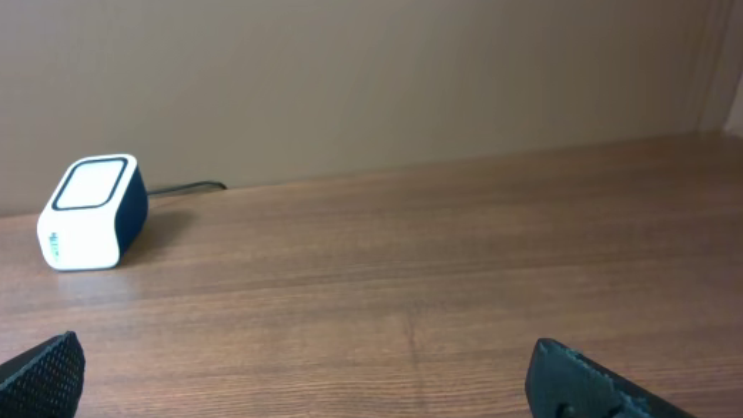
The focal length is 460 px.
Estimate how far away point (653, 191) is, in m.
0.494
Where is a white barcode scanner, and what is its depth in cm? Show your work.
Position in the image: (96, 211)
Edges: (41, 215), (147, 209)
Apparent size = sqrt((147 - 41)**2 + (215 - 209)**2) = 106 px
Actual size ~ 11.3 cm
Distance = focal length * actual size / apparent size = 460 * 11.3 / 106 = 49.0 cm
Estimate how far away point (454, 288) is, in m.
0.391
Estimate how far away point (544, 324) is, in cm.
34.1
